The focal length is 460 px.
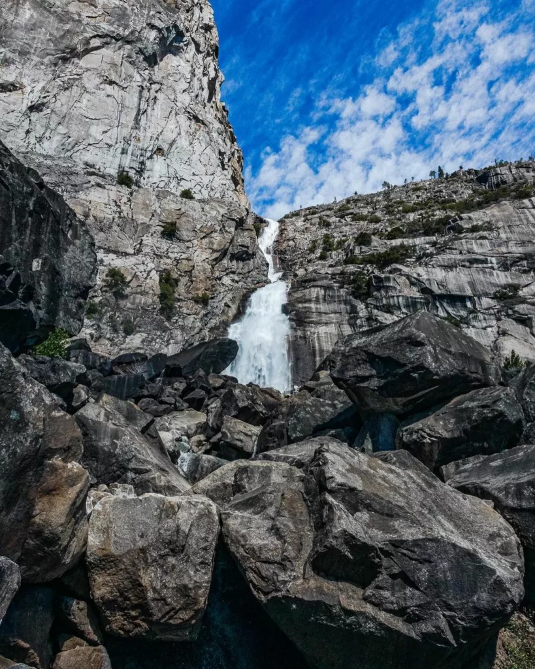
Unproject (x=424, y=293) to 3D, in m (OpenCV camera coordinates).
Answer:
(13.08, -3.45, 38.25)

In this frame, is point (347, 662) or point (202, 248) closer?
point (347, 662)

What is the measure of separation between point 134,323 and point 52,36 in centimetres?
3112

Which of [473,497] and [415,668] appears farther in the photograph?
[473,497]

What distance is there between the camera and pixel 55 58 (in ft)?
147

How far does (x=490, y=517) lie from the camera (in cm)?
782

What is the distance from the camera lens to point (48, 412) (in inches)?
252

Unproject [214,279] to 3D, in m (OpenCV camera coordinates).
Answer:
(-5.19, -5.35, 45.12)

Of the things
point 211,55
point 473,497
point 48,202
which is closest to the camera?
point 473,497

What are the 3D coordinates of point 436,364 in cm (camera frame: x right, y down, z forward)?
(464, 82, 1268)

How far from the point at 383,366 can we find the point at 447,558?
7239 mm

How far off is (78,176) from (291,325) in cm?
2346

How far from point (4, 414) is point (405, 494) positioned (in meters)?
6.17

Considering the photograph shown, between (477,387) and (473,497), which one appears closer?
(473,497)

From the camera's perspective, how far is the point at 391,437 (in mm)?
13258

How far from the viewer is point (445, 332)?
1380cm

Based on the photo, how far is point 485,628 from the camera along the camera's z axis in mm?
6113

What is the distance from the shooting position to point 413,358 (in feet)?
42.2

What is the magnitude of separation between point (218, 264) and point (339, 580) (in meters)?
41.3

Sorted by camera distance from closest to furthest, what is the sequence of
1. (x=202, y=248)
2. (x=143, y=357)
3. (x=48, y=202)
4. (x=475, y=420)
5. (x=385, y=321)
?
(x=475, y=420) → (x=48, y=202) → (x=143, y=357) → (x=385, y=321) → (x=202, y=248)

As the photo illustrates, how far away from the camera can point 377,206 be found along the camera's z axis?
68.5 metres

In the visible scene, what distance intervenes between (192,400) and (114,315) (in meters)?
16.4

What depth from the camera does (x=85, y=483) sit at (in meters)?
6.32
